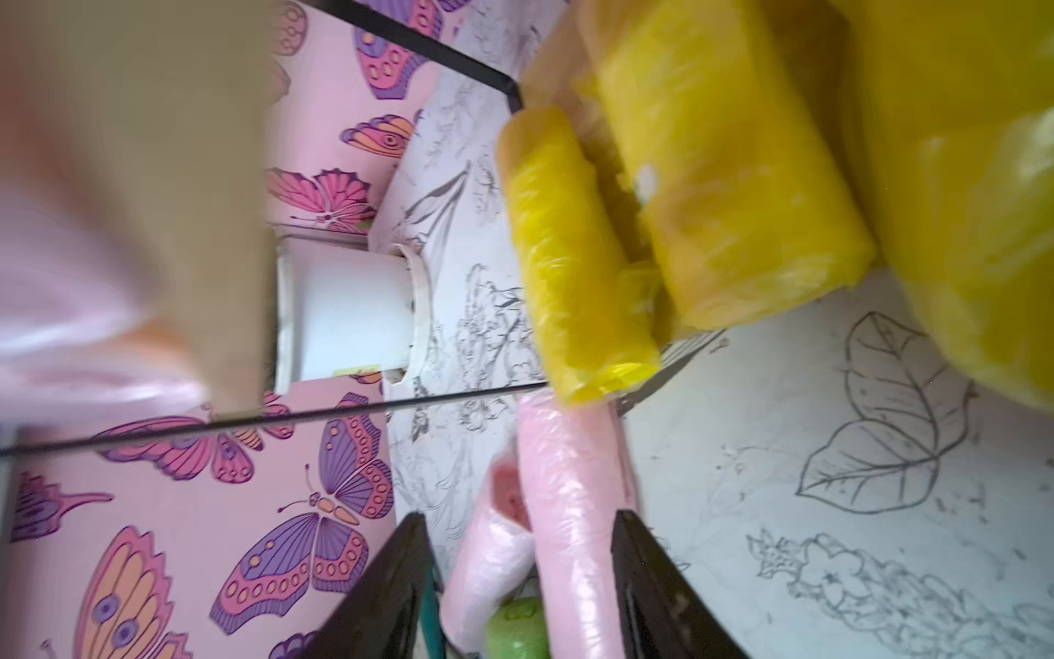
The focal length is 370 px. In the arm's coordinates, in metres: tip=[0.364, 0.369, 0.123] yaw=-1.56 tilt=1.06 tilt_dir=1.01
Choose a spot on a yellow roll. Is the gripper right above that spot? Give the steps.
Yellow roll: pixel (587, 294)
Spot straight below the gripper: (738, 458)
Gap right in the picture ≈ -0.032 m
Gap up in the picture ≈ 0.063 m
Picture right, in the arm's axes = (cos(yaw), sin(yaw)) = (cos(-1.56), sin(-1.56)) = (0.011, -1.000)
Picture up, in the arm's axes = (-sin(yaw), cos(yaw)) = (1.000, 0.011)
Move = gap right × picture right + gap up × picture up = -0.032 × (0.011, -1.000) + 0.063 × (1.000, 0.011) = (0.063, 0.033) m
New position = tip + move = (0.364, 0.369) + (0.063, 0.033) = (0.427, 0.402) m
Distance to move = √(0.063² + 0.033²) = 0.071 m
Lined up (within 0.02 m)? 0.071 ≥ 0.02, so no
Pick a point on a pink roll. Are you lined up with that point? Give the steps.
Pink roll: pixel (576, 474)
Spot straight below the gripper: (738, 458)
Gap right in the picture ≈ -0.056 m
Gap up in the picture ≈ -0.015 m
Picture right, in the arm's axes = (cos(yaw), sin(yaw)) = (cos(-1.56), sin(-1.56)) = (0.011, -1.000)
Picture up, in the arm's axes = (-sin(yaw), cos(yaw)) = (1.000, 0.011)
Move = gap right × picture right + gap up × picture up = -0.056 × (0.011, -1.000) + (-0.015) × (1.000, 0.011) = (-0.016, 0.056) m
New position = tip + move = (0.364, 0.369) + (-0.016, 0.056) = (0.348, 0.425) m
Distance to move = √((-0.016)² + 0.056²) = 0.058 m
Lined up (within 0.02 m)? 0.058 ≥ 0.02, so no
